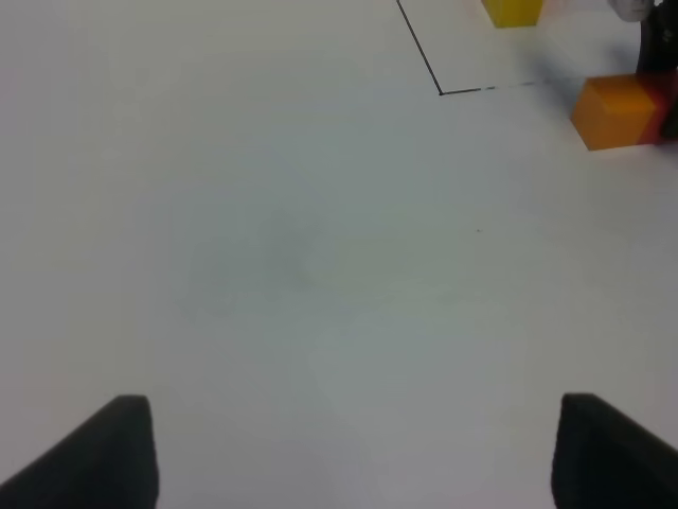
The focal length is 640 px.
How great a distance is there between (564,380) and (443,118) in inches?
9.01

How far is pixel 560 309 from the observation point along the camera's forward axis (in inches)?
16.10

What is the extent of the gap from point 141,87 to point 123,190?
11.2 centimetres

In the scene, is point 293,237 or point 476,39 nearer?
point 293,237

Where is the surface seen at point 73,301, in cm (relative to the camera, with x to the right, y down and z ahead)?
(-16.8, 3.2, 41.2)

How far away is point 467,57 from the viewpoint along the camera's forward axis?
1.822ft

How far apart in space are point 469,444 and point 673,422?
0.116 m

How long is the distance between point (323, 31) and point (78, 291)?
314mm

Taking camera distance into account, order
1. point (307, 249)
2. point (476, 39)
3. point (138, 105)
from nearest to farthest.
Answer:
1. point (307, 249)
2. point (138, 105)
3. point (476, 39)

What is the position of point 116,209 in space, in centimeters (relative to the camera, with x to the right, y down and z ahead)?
(-15.7, -2.9, 45.7)

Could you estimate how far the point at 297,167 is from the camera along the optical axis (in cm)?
48.1

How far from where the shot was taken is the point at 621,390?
1.234ft

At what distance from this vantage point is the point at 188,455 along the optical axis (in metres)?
0.354

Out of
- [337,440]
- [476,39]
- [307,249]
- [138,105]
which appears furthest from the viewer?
[476,39]

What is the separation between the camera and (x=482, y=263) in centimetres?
42.9

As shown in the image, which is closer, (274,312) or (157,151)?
(274,312)

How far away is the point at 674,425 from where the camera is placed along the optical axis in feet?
1.195

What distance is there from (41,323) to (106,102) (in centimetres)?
20.4

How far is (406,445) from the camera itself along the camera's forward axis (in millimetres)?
357

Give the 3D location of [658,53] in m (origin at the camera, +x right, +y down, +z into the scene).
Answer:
(0.230, -0.142, 0.468)

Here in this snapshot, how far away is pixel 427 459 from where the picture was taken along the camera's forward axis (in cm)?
35.3

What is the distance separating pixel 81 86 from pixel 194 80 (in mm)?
92
